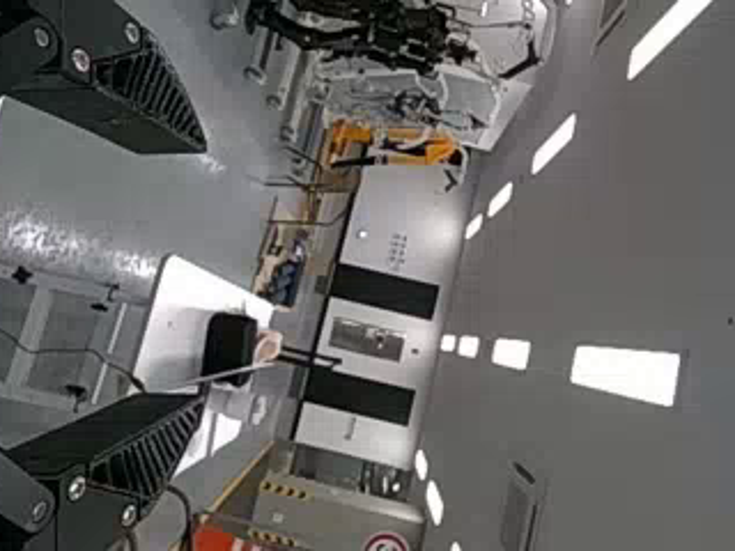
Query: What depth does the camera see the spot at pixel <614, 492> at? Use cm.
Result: 269.6 cm
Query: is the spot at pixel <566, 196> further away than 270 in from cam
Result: No
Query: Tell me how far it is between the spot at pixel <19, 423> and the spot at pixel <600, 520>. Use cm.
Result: 288.4 cm
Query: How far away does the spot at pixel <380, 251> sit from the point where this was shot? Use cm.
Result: 995.4 cm
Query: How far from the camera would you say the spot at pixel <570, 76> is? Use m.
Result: 5.723 m
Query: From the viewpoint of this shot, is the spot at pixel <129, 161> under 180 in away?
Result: Yes
